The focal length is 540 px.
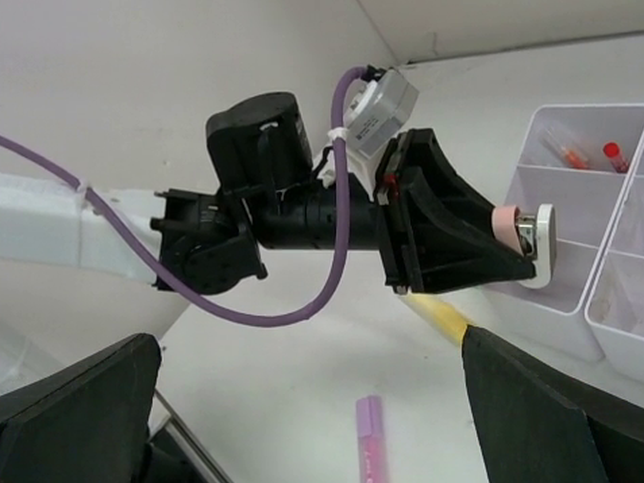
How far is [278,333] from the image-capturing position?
671 mm

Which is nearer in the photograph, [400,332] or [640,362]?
[640,362]

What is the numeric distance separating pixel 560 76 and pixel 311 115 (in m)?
0.43

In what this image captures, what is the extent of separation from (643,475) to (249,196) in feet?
1.16

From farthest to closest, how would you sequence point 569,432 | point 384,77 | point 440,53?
point 440,53
point 384,77
point 569,432

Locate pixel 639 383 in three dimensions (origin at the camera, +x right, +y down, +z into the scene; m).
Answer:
(0.233, 0.104, 0.380)

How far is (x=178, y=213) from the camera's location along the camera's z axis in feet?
1.34

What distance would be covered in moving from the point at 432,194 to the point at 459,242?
0.04 m

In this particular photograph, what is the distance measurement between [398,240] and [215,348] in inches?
17.21

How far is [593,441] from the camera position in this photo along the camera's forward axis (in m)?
0.07

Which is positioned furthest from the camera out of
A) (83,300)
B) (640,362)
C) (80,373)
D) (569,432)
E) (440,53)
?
(440,53)

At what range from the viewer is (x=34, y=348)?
0.47 m

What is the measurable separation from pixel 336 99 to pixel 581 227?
255 millimetres

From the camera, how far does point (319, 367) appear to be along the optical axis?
1.929 feet

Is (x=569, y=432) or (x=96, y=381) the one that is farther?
(x=96, y=381)

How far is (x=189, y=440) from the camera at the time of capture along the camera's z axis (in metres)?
0.63

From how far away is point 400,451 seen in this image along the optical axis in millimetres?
457

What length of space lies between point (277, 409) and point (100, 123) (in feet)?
1.63

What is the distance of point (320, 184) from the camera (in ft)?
1.31

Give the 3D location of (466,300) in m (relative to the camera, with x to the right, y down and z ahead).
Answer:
(0.145, 0.059, 0.530)

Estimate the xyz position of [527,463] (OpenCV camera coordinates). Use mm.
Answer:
(39, 43, 99)

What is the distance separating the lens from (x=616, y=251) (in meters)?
0.36

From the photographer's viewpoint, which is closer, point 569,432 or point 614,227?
point 569,432
